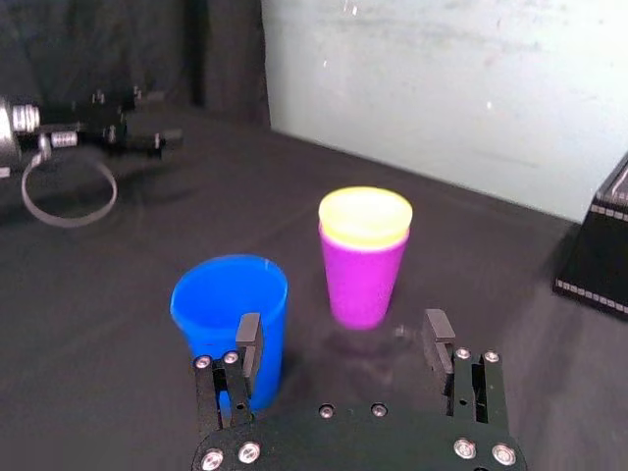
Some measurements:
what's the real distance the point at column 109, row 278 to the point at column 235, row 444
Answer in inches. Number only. 11
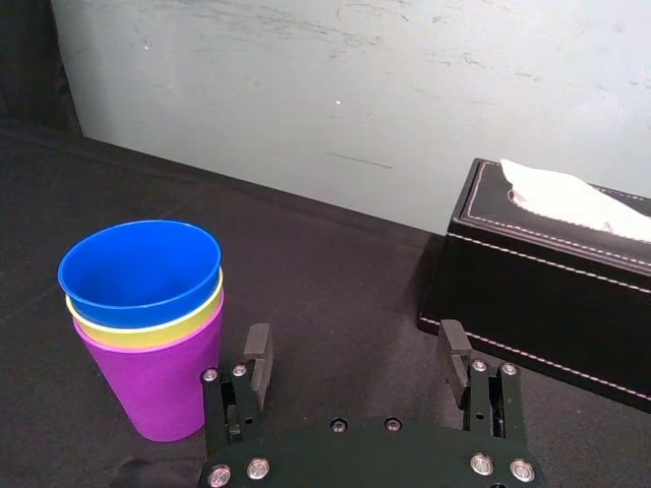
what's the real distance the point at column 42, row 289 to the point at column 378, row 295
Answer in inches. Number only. 10
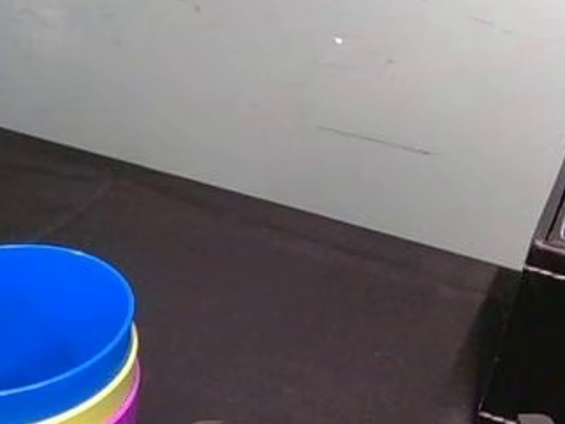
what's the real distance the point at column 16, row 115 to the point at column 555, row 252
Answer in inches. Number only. 32
